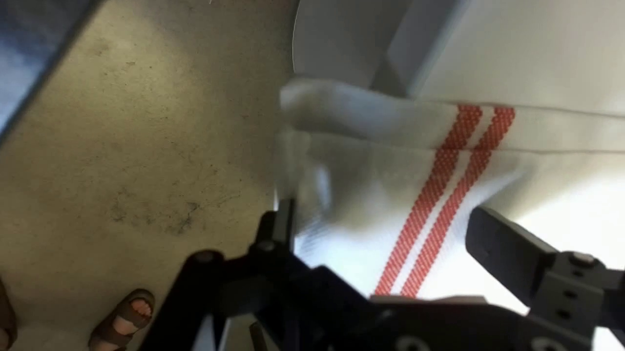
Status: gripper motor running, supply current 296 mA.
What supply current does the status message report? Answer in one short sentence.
The reported supply current is 296 mA.
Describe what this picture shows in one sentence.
A black gripper is next to a white cloth with two red stripes, above a beige floor where part of a person's sandalled foot can be seen.
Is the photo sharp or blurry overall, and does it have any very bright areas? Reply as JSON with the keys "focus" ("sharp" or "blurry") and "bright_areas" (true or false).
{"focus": "blurry", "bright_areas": true}
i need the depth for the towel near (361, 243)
The depth is 5.9 inches.
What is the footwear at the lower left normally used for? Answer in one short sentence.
It is worn to protect the feet when walking.
